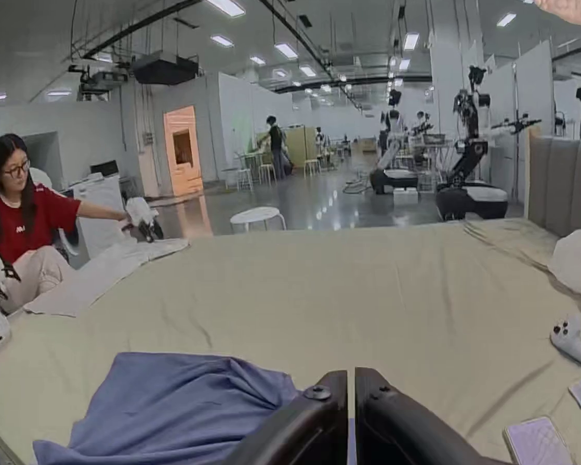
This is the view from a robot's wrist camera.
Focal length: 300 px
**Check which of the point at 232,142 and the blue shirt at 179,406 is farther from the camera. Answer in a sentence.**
In terms of distance to the camera, between the point at 232,142 and the blue shirt at 179,406 the larger belongs to the point at 232,142.

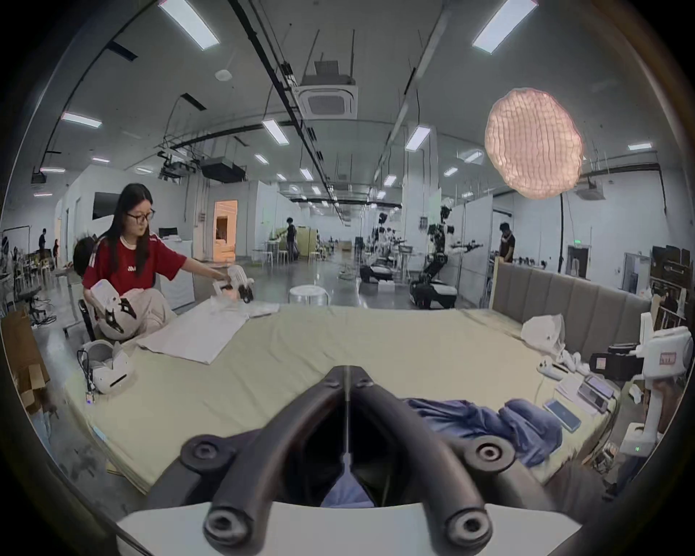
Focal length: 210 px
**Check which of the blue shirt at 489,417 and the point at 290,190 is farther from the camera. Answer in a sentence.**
In terms of distance to the camera, between the blue shirt at 489,417 and the point at 290,190 the larger belongs to the point at 290,190.

